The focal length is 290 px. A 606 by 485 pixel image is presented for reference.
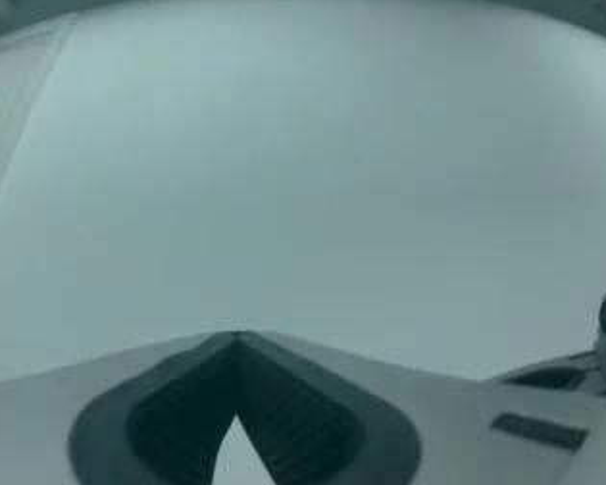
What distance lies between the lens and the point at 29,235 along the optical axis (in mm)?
391

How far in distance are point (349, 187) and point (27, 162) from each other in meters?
0.661

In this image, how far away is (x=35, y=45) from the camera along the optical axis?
1.657 ft

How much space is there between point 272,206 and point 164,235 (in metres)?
0.184

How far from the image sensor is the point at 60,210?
0.413 meters

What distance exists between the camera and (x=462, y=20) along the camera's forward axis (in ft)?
2.338

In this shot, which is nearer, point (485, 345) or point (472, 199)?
point (485, 345)

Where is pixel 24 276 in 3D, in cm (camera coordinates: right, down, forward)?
(-48.4, 8.3, 37.3)

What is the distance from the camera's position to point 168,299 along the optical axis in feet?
1.351

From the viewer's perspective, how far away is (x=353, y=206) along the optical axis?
49.2cm

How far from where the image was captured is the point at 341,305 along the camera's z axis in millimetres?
447

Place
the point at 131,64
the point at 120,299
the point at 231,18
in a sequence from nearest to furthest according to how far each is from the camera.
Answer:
the point at 120,299
the point at 131,64
the point at 231,18

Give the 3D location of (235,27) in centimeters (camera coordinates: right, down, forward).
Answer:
(-14.6, -53.1, 58.5)

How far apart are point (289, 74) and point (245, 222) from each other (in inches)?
13.71

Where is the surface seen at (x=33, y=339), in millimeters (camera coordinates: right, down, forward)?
(-432, 186, 353)

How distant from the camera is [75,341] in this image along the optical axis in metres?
0.369

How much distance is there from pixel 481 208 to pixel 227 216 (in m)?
0.463

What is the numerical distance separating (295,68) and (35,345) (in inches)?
29.15

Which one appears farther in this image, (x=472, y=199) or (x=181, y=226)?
(x=472, y=199)

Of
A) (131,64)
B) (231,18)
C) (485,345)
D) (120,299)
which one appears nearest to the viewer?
(120,299)

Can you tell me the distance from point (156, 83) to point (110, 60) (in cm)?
17.9

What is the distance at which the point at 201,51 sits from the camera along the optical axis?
552 mm

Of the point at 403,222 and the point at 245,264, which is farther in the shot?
the point at 403,222
